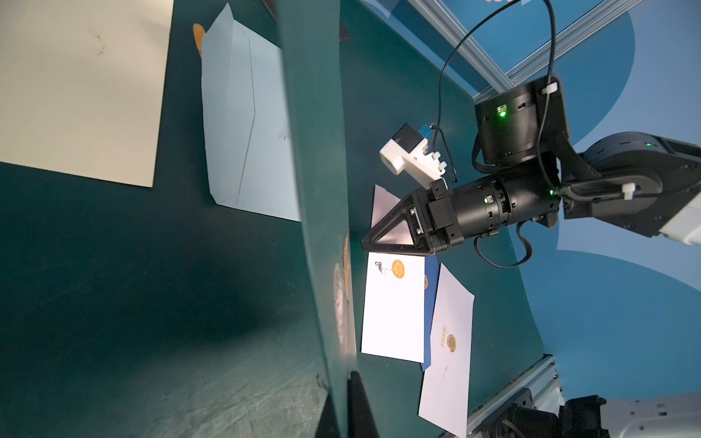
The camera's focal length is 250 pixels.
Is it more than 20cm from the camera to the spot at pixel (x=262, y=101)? Yes.
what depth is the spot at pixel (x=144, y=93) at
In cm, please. 20.4cm.
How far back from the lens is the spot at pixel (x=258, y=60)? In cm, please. 28.0cm.
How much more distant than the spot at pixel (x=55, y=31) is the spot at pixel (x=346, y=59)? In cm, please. 20.0cm.
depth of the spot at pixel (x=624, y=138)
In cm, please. 20.7cm.
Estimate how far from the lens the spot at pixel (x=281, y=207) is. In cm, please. 25.6cm.
